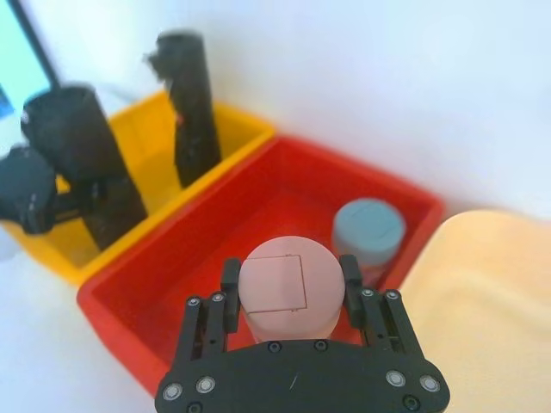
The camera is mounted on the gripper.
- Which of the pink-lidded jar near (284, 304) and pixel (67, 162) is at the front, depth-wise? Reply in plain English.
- The pink-lidded jar near (284, 304) is closer.
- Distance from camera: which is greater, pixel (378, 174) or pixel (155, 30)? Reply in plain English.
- Pixel (155, 30) is the more distant one.
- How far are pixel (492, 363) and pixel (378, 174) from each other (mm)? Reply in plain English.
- Roughly 174 mm in a straight line.
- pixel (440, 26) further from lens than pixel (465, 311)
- no
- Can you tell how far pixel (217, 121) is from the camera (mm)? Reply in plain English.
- Estimated at 394 mm.
